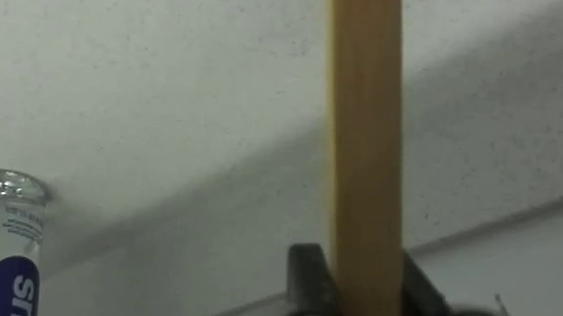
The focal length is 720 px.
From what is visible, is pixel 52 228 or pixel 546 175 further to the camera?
pixel 52 228

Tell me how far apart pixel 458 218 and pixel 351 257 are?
0.336m

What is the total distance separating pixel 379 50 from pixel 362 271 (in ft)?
0.140

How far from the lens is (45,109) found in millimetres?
486

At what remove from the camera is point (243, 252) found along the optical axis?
1.855ft

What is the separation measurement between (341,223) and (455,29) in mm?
334

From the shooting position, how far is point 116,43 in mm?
435

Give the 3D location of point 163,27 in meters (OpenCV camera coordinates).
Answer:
(-0.071, -0.077, 0.427)

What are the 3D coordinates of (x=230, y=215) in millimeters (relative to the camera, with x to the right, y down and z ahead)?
(-43, 47, 587)

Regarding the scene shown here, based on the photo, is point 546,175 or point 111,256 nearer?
point 546,175

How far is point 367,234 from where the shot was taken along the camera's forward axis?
0.461 ft

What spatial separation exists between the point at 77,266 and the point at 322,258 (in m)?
0.584

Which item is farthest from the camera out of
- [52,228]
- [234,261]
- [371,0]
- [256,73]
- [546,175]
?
[52,228]

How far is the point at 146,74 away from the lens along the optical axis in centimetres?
46.2

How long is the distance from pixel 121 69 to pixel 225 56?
2.65 inches

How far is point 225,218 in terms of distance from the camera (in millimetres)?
588

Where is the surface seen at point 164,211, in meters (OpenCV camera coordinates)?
(-0.102, 0.046, 0.615)

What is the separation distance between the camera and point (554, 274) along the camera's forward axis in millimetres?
421

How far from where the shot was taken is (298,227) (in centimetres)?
54.0

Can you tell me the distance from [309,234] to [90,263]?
0.262 metres

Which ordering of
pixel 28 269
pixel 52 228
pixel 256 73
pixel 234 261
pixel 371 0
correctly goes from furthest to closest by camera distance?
pixel 52 228 → pixel 234 261 → pixel 28 269 → pixel 256 73 → pixel 371 0

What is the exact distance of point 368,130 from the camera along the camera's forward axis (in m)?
0.137
